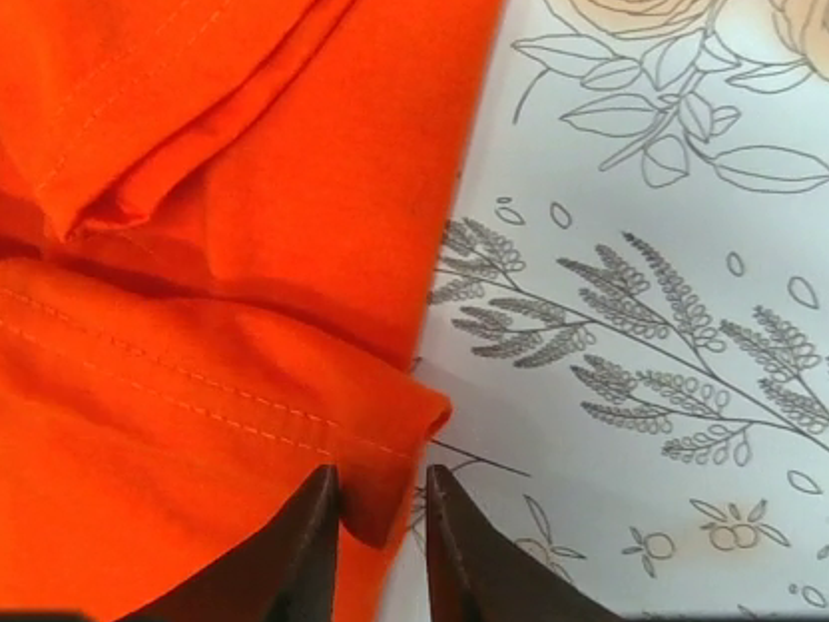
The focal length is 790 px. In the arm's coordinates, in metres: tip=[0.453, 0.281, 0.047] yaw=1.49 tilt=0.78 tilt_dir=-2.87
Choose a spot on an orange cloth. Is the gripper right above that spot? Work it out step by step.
Orange cloth: at (104, 162)
Going straight down, the gripper lands at: (401, 466)
Offset right in the image ≈ -0.060 m
Offset up in the image ≈ 0.062 m
Image right, in the arm's axes = (cos(yaw), sin(yaw)) = (cos(1.49), sin(1.49)) = (0.081, 0.997)
Image up, in the arm's axes = (-sin(yaw), cos(yaw)) = (-0.997, 0.081)
Move = offset right × image right + offset up × image up = -0.060 × (0.081, 0.997) + 0.062 × (-0.997, 0.081) = (-0.067, -0.055) m
Target = tip + move = (0.453, 0.281) + (-0.067, -0.055) = (0.386, 0.226) m
Distance to move = √((-0.067)² + (-0.055)²) = 0.087 m
Lined up (within 0.02 m)? 0.087 ≥ 0.02, so no
